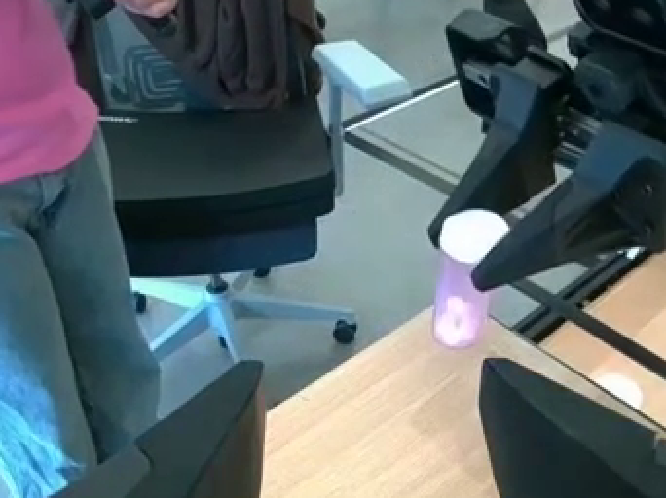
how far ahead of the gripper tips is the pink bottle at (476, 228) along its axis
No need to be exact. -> 15 cm
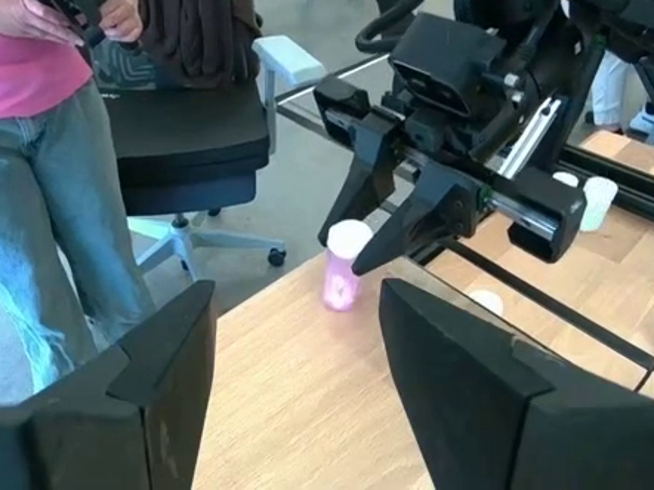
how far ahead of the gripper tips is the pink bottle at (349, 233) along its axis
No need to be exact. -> 17 cm
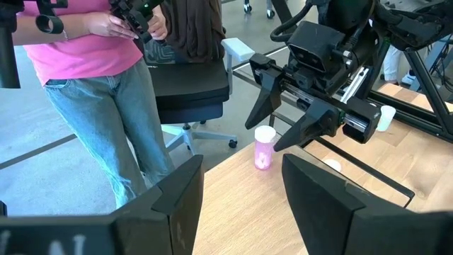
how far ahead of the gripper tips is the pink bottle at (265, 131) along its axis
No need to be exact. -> 17 cm
